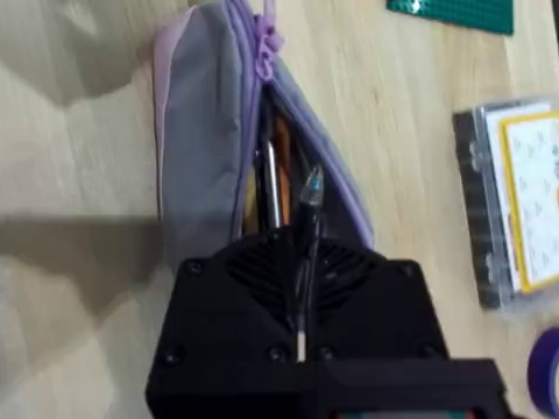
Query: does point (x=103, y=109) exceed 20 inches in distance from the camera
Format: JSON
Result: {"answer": false}
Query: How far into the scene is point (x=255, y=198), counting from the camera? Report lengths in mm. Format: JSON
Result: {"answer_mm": 278}
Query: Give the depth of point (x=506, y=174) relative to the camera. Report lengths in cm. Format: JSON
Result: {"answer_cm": 37.3}
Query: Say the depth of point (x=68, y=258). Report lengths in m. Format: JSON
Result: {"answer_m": 0.269}
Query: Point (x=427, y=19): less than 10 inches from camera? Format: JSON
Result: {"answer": false}
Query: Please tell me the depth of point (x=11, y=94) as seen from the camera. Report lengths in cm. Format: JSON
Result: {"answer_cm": 25.8}
